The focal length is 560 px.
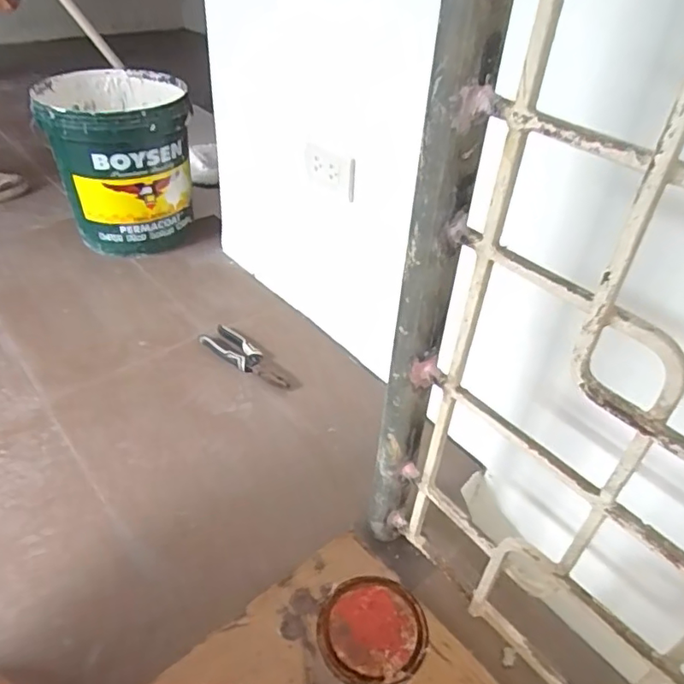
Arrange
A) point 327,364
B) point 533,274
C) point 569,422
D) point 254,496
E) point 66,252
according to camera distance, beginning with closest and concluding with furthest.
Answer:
point 533,274, point 569,422, point 254,496, point 327,364, point 66,252

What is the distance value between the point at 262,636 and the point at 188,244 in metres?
0.94

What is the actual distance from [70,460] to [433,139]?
714mm

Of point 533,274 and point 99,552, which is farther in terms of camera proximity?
point 99,552

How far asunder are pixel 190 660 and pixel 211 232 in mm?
983

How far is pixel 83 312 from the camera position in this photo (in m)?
1.11

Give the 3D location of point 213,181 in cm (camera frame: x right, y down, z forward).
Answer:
(-37.2, -46.3, 161.5)

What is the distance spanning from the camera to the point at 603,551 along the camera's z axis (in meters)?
0.71

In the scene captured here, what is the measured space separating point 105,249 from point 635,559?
1191 millimetres

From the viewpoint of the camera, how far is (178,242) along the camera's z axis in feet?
4.32

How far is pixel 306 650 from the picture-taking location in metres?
0.63

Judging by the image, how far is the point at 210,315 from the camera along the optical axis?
1.12 metres

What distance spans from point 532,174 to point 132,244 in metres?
0.97

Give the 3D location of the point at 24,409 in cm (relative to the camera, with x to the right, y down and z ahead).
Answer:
(-51.8, 10.9, 91.1)

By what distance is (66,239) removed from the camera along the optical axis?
1374 mm

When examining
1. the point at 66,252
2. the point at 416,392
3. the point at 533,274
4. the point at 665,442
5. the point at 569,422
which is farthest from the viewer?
the point at 66,252

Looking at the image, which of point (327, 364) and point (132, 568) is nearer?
point (132, 568)

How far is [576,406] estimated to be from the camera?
0.68m

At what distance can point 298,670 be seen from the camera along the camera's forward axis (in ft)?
2.02

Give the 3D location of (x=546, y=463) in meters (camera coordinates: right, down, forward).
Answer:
(0.169, 0.101, 0.463)

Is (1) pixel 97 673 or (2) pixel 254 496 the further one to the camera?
(2) pixel 254 496

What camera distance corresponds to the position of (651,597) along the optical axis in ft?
2.26
